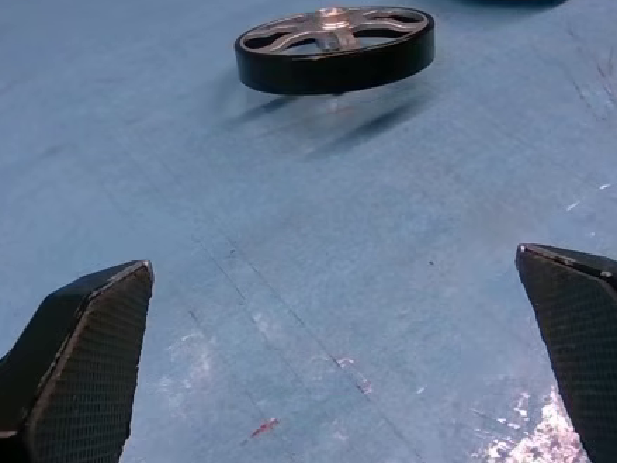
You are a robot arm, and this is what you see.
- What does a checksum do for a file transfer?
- It lets the receiver check whether the data was corrupted along the way.
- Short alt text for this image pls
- Gripper jaws over a scuffed blue surface
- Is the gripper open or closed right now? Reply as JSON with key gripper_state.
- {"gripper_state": "open"}
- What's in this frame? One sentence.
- A black-rimmed wheel with metallic spokes sits near the top of a worn blue surface, with two dark textured gripper fingers at the lower left and right and part of a dark object at the top edge.
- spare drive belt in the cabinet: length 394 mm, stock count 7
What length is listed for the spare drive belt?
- 394 mm
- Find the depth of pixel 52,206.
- 20.9 cm
